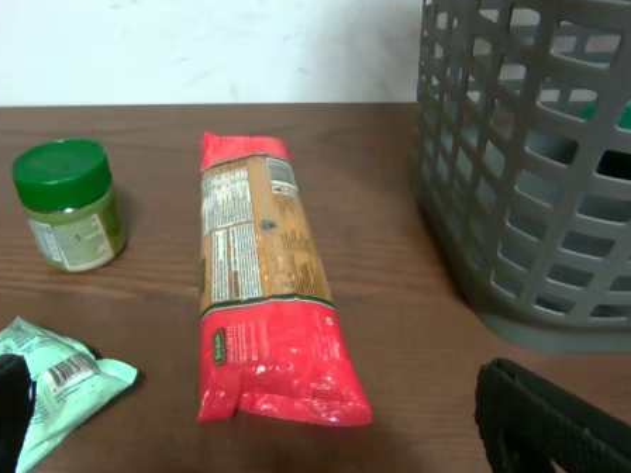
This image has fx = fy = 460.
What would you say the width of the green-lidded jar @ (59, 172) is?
6.1 centimeters, roughly.
